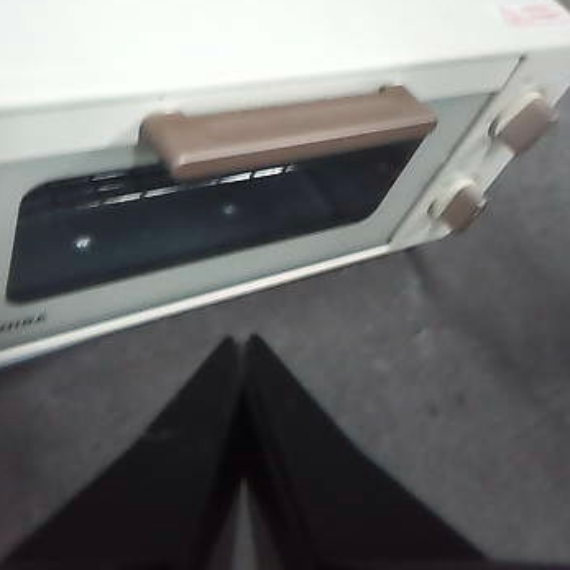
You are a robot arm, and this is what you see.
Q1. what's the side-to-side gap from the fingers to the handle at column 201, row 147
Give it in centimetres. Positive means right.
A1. -1.7

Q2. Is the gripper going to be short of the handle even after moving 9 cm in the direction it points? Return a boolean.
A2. True

